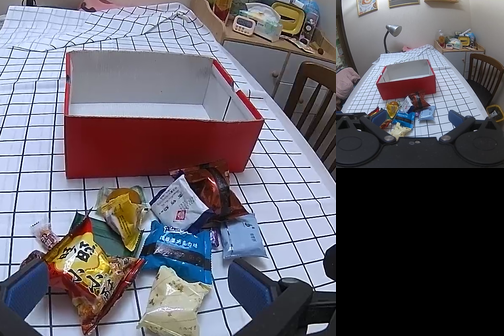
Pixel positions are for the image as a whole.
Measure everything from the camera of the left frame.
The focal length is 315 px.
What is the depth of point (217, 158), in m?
0.454
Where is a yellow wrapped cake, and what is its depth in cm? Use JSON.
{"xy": [121, 212], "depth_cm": 35.0}
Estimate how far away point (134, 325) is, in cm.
30.6
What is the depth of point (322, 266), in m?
0.381
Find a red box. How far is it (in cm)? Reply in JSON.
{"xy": [159, 148], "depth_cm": 41.8}
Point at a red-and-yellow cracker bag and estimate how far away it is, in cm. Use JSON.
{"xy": [90, 271], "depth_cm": 27.9}
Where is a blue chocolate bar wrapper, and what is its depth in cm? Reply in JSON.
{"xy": [178, 250], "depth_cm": 34.3}
